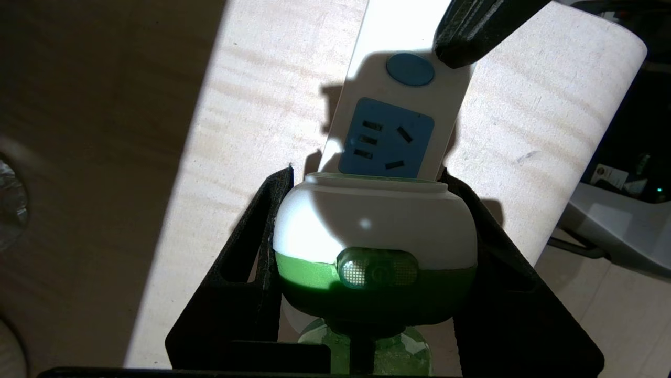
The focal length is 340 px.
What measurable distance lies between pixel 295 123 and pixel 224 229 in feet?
0.241

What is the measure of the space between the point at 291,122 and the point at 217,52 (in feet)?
0.179

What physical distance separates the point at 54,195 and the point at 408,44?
0.223m

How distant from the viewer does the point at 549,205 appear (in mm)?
176

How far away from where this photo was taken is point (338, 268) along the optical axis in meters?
0.077

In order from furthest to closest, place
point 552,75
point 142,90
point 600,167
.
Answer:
point 600,167 > point 142,90 > point 552,75

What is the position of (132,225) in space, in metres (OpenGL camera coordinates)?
(-0.124, -0.018, -0.204)

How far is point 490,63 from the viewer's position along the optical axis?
0.542 feet

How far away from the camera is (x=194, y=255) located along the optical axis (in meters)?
0.201

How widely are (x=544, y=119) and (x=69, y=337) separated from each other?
0.314 metres

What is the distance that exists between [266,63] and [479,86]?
110 mm

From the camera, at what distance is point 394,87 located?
0.464 ft

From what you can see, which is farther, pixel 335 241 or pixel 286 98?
pixel 286 98

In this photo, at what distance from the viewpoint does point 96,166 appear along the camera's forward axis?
7.89 inches

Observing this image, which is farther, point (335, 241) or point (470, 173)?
point (470, 173)

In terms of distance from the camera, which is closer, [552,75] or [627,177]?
[552,75]

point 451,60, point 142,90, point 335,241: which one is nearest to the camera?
point 335,241

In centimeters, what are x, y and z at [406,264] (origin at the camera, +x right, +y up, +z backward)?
(1.6, -1.6, -7.7)

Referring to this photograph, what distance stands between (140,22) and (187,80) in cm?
4.0

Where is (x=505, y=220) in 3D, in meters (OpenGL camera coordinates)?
(0.089, -0.013, -0.178)

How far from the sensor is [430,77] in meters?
0.140

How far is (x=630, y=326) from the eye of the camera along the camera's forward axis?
0.980 m

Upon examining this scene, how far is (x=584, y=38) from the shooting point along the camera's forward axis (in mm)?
160
